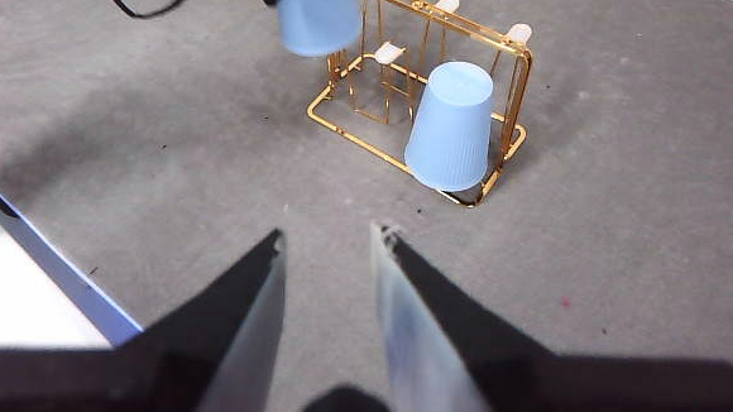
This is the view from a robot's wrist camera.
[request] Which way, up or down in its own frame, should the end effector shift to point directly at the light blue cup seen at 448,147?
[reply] Down.
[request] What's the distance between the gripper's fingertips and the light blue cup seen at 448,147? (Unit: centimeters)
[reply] 39.5 cm.
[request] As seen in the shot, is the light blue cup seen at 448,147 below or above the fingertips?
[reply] Above.
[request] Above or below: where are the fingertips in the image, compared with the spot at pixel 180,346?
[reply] Above.
